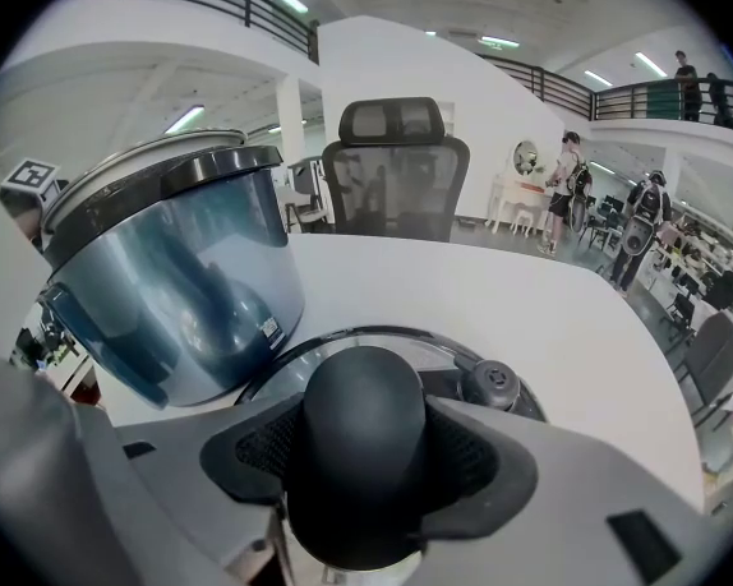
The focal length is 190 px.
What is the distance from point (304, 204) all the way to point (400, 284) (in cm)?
229.7

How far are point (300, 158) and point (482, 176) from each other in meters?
2.83

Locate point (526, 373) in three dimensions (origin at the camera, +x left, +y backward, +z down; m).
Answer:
(-0.180, -0.169, 0.088)

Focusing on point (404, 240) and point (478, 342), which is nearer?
point (478, 342)

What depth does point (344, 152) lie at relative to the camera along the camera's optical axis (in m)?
0.63

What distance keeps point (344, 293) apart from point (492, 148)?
367.2 centimetres

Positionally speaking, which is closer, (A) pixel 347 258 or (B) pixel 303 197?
(A) pixel 347 258

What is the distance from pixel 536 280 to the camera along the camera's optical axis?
0.971 ft

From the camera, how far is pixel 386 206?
686 mm

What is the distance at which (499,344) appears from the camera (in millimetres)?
204

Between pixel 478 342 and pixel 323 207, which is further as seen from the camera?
pixel 323 207

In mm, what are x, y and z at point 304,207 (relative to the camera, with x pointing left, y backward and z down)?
(752, -2205, -1048)

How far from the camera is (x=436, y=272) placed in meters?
0.33

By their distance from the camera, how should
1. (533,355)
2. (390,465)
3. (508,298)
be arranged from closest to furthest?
(390,465) < (533,355) < (508,298)

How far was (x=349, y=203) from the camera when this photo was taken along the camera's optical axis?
0.71 m

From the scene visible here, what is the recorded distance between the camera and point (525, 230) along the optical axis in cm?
271.0

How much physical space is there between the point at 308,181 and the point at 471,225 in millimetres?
2642

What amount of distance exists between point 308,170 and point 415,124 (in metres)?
2.00

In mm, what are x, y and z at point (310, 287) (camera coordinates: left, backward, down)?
(95, -324, -9)

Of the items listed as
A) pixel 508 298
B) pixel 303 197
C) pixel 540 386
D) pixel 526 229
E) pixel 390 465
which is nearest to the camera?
pixel 390 465

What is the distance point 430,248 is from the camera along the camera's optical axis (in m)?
0.41

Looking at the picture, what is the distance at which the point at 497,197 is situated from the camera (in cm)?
262.9

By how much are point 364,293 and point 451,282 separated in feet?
0.48
